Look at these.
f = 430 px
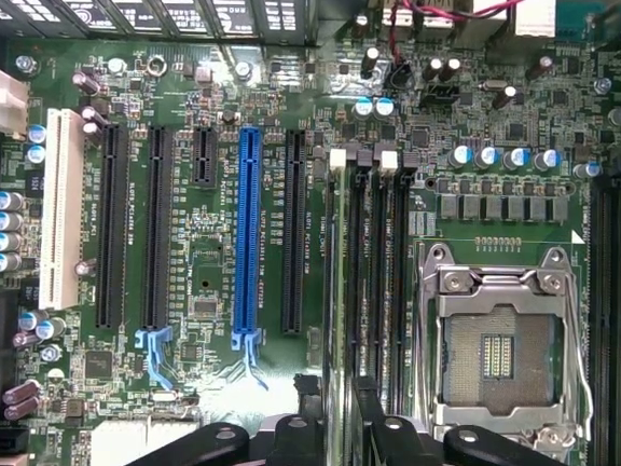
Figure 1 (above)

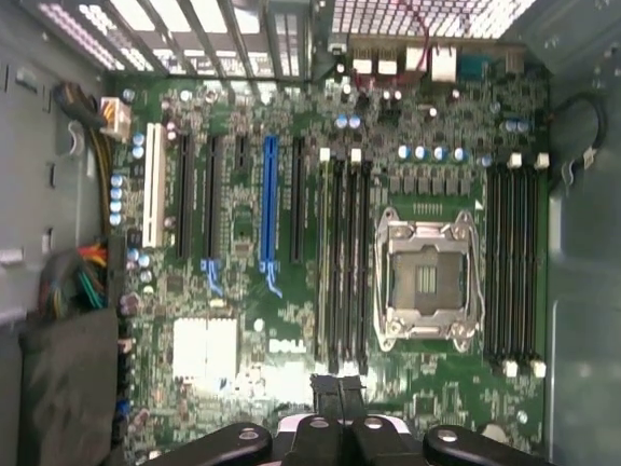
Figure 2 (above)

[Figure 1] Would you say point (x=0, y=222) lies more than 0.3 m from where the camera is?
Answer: No
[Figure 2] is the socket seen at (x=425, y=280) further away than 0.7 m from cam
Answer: No
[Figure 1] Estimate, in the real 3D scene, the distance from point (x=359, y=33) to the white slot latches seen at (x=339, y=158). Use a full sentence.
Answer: The direct distance between point (x=359, y=33) and the white slot latches seen at (x=339, y=158) works out to 0.065 m.
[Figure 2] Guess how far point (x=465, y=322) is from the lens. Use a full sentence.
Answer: Point (x=465, y=322) appears at a camera distance of 0.309 m.
